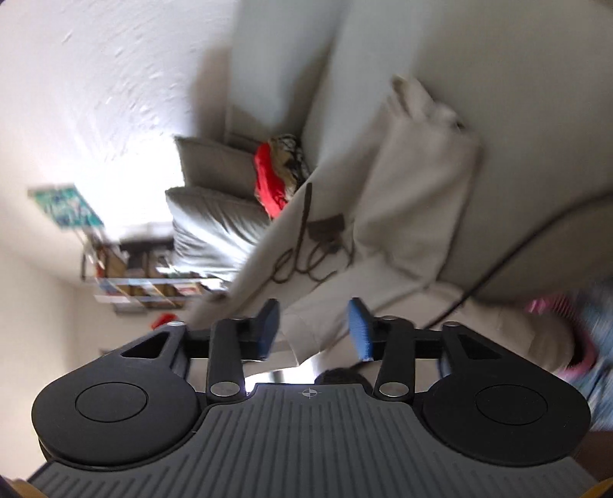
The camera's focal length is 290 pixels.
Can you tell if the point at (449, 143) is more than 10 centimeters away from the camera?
Yes.
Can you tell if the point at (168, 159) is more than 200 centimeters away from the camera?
No.
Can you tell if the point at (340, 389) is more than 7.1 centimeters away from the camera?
No.
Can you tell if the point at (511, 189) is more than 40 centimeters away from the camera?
No.
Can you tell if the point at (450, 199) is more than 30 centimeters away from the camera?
No.
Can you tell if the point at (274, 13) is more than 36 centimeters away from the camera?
Yes.
